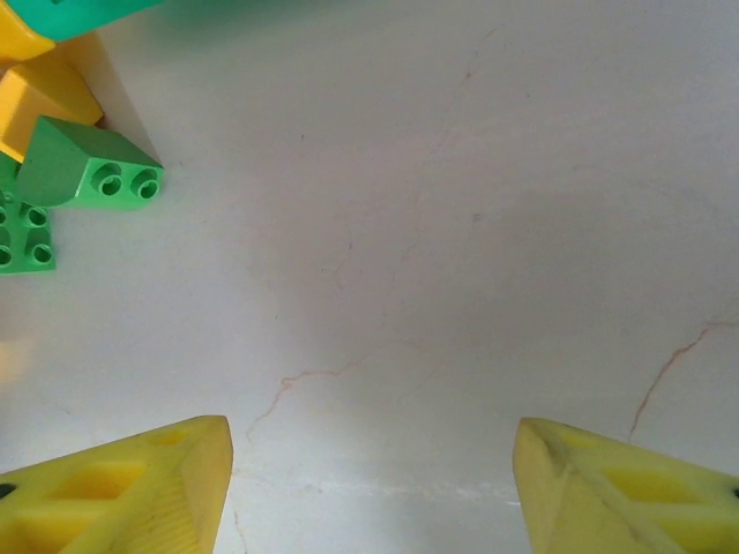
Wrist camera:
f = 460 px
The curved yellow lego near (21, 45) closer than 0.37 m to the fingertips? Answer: yes
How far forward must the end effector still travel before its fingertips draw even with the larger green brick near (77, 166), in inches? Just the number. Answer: 3.1
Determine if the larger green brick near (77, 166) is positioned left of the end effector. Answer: yes
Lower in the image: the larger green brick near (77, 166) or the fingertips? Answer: the fingertips
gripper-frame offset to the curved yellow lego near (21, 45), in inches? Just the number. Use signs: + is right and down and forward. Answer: -4.7, -2.9, 4.0
